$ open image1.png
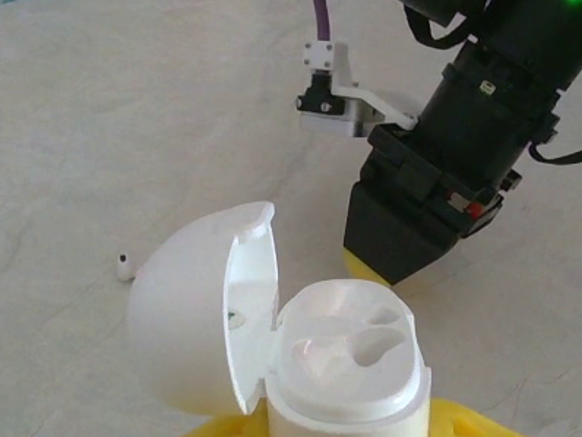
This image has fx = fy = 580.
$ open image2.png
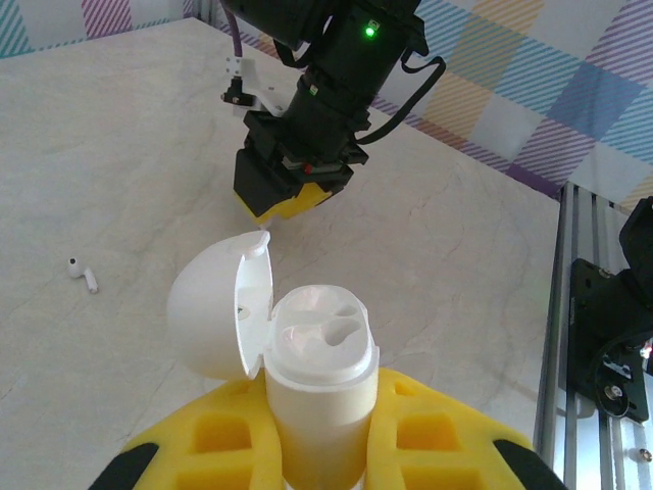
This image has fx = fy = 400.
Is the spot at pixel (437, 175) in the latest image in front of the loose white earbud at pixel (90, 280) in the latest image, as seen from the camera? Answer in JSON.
{"estimate": false}

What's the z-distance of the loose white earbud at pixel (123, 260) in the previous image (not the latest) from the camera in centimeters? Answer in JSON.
{"estimate_cm": 34.6}

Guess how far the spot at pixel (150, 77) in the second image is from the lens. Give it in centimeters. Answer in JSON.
{"estimate_cm": 54.9}

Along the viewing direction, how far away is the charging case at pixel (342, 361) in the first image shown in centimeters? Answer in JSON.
{"estimate_cm": 7.2}

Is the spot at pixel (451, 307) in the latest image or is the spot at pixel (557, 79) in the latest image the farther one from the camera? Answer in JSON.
{"estimate": "spot at pixel (557, 79) in the latest image"}

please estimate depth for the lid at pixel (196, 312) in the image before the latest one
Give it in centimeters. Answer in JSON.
{"estimate_cm": 6.3}

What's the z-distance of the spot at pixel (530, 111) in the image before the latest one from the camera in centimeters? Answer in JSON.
{"estimate_cm": 26.7}

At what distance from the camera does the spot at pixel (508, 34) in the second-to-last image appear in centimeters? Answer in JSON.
{"estimate_cm": 26.0}

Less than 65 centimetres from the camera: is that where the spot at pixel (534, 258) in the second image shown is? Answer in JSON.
{"estimate": true}

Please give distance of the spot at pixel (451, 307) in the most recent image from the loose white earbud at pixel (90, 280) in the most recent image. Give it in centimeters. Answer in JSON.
{"estimate_cm": 32.2}

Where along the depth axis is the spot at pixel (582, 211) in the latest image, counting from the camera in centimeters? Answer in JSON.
{"estimate_cm": 59.8}

